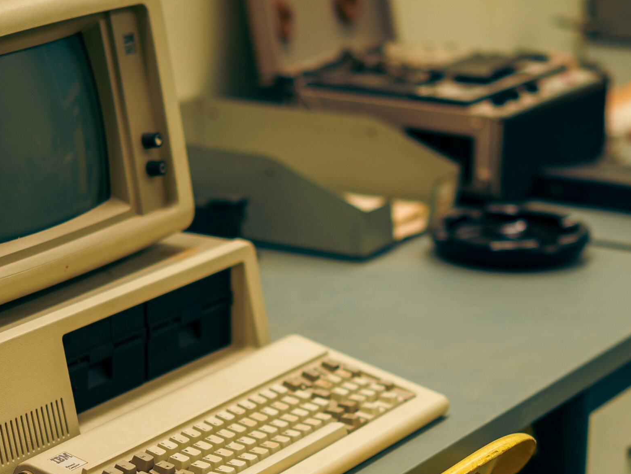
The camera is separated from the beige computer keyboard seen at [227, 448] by 187 centimetres.
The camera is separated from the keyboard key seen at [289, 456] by 187 centimetres.
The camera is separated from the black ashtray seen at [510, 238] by 248 centimetres.
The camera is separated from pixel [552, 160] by 276 centimetres.
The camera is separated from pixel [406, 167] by 263 centimetres.
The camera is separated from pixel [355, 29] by 303 centimetres.
